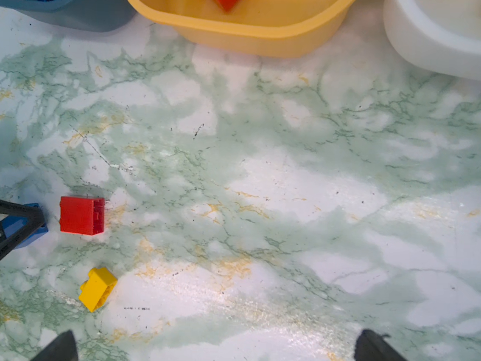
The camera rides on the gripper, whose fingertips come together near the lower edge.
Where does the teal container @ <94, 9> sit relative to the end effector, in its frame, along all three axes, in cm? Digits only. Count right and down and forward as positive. (-9.0, -10.2, 19.4)
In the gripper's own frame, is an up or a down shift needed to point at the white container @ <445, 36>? up
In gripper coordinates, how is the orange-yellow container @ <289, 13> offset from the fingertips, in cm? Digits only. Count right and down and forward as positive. (6.0, -9.9, 18.4)
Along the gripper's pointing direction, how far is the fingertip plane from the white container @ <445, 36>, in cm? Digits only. 8.6
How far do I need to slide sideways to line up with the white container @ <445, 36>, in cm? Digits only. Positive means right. 11.0
